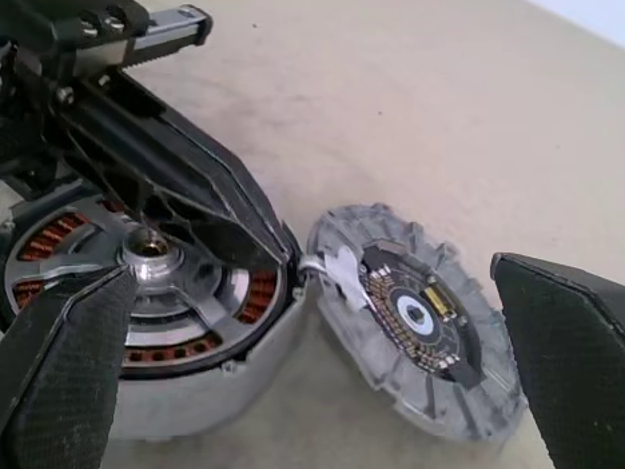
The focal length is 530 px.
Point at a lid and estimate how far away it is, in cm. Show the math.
Location: (424, 336)
Endpoints: (335, 209), (498, 439)
Size in pixels = √((498 - 335)² + (439 - 209)²) = 282 px
True size ≈ 9.1 cm
Depth = focal length · true size / size in pixels = 530 · 9.1 / 282 = 17.1 cm
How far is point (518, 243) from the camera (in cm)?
21.7
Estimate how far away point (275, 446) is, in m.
0.143
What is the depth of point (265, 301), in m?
0.139
